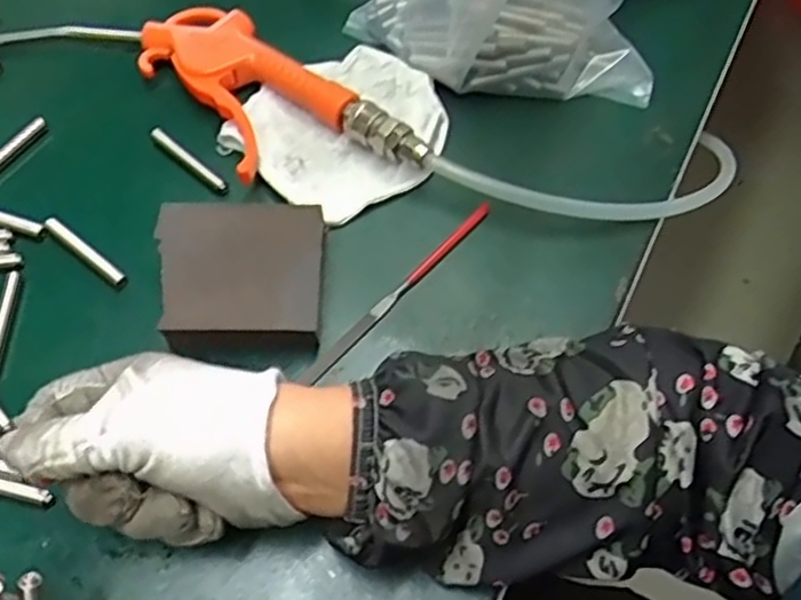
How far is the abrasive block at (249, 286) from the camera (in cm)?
38.3
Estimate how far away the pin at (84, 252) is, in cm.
40.0
